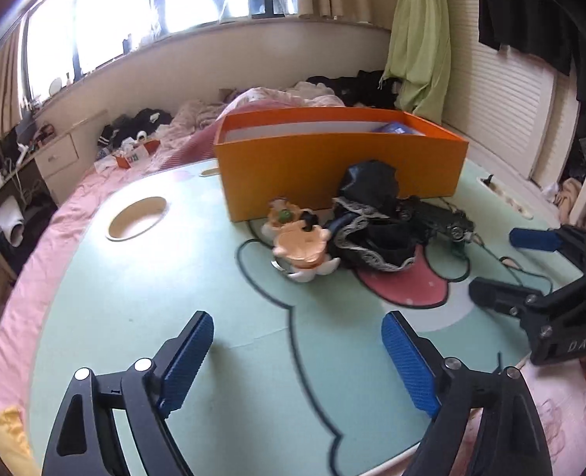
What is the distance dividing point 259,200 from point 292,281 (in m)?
0.072

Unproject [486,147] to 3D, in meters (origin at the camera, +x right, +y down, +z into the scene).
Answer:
(0.770, -0.375, 0.681)

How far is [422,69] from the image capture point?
2.327ft

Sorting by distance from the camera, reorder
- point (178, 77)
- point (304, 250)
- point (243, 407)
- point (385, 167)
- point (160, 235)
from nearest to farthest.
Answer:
1. point (243, 407)
2. point (304, 250)
3. point (385, 167)
4. point (160, 235)
5. point (178, 77)

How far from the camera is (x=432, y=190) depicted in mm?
207

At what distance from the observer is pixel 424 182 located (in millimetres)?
198

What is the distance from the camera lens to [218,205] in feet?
0.708

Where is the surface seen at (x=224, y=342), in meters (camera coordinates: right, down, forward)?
(-0.036, 0.054, 0.113)

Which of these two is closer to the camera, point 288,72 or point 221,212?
point 221,212

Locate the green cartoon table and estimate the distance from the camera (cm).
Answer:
(161, 308), 12.9 cm

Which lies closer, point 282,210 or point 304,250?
point 304,250

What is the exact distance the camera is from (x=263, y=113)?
0.811ft

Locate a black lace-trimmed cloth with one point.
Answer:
(371, 222)

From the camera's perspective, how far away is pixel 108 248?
175 millimetres

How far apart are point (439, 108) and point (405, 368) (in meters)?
1.095

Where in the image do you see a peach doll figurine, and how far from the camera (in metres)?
(301, 245), 0.131 metres

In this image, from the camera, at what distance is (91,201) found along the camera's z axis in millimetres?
664

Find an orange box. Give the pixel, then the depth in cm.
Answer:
(336,171), 17.6 cm

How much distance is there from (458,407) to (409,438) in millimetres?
50

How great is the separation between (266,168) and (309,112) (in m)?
0.137

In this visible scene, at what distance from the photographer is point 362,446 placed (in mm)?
69
